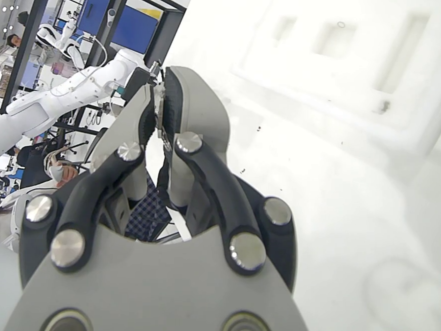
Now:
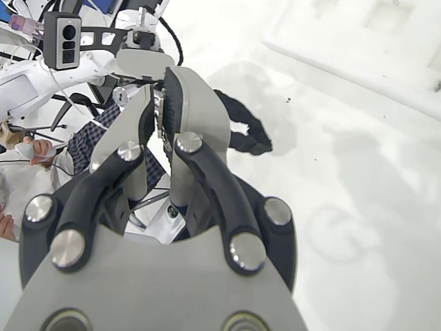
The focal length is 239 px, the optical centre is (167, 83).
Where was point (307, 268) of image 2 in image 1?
hidden
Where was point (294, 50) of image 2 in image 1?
[256, 79]
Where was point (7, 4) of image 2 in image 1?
[63, 52]
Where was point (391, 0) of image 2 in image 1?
[336, 24]
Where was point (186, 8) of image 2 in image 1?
[185, 46]
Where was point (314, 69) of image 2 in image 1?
[280, 97]
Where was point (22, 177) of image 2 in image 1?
hidden
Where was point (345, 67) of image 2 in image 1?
[296, 93]
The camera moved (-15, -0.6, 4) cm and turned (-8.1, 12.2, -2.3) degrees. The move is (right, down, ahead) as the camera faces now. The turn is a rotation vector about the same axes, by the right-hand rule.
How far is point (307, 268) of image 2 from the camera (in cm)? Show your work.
Same point in image 1: hidden, so can't triangulate
Estimated depth ≈ 33.5 cm
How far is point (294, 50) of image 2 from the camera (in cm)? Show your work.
Same point in image 1: (256, 79)
Lens distortion: small
Without the rotation = (256, 79) rotated by (8.1, -12.2, 2.3) degrees = (203, 48)
Shift in x = 203 - 294 = -91 px
Pixels from centre = 203 - 167 = 36 px
Depth = (focal length × move right - pixels from centre × move ahead) / shift = (239 × (-15) - 36 × 4) / (-91) = (-3585 - 144) / (-91) = -3729 / (-91) = 41.0 cm
